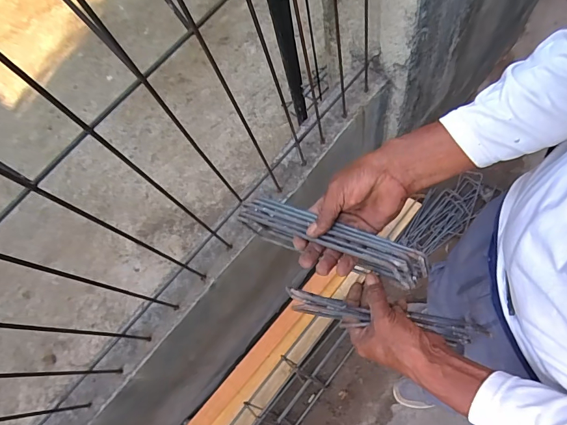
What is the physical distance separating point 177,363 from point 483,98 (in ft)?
2.688

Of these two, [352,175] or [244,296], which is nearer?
[352,175]

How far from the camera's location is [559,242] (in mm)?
321

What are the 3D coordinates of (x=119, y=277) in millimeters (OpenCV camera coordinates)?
(-652, 271, 1594)

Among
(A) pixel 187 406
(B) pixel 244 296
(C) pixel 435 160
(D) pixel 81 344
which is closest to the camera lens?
(C) pixel 435 160

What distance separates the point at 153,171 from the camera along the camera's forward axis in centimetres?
167.4

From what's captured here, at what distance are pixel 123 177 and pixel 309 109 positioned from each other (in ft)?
3.013

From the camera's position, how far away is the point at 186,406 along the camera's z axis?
3.857ft

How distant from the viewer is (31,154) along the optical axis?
188.8 cm

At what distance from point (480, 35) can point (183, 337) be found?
1.112 m

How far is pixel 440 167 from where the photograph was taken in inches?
16.18

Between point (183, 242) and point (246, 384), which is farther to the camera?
point (183, 242)

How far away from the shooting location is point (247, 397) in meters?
1.229

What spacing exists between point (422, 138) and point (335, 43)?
0.590 m

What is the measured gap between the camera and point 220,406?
1.206 metres

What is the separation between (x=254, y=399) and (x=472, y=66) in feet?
4.247

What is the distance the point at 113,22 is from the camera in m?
1.963

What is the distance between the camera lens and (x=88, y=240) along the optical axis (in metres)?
1.639

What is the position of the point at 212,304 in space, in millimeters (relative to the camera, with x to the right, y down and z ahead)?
(-151, 202, 829)

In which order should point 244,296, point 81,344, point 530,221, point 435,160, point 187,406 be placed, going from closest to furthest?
1. point 530,221
2. point 435,160
3. point 244,296
4. point 187,406
5. point 81,344

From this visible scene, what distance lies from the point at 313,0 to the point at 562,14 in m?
1.094

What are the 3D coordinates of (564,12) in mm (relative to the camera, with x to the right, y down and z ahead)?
(1230, -874, 1610)

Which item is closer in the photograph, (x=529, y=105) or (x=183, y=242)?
(x=529, y=105)
